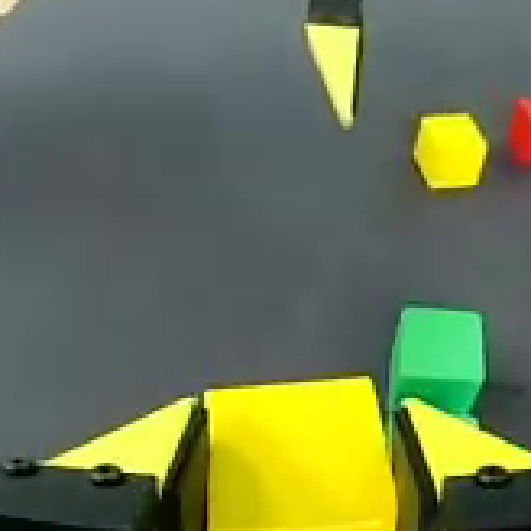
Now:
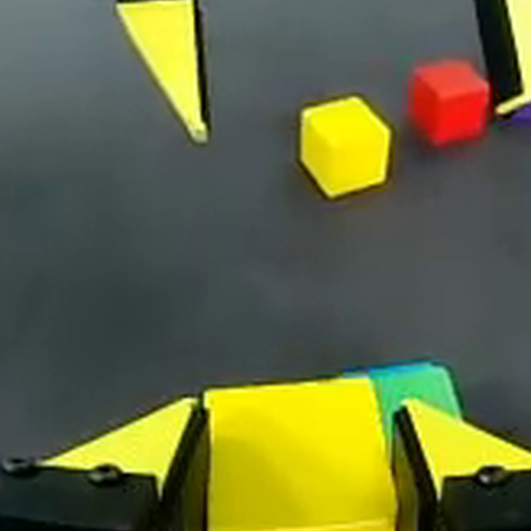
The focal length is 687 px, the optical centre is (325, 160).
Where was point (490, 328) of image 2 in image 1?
[530, 312]
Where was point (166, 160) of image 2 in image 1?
[308, 136]
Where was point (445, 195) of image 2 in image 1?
[524, 207]
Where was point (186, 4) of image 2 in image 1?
[355, 30]
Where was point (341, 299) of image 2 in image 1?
[423, 267]
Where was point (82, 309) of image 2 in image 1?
[226, 235]
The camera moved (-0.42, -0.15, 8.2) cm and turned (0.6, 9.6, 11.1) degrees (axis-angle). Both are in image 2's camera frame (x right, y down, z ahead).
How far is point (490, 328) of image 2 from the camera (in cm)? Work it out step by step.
Same point in image 1: (530, 312)
Lens distortion: too large to triangulate
Depth ≈ 25.3 cm
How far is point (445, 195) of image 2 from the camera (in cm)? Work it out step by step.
Same point in image 1: (524, 207)
Lens distortion: too large to triangulate
Depth ≈ 31.6 cm
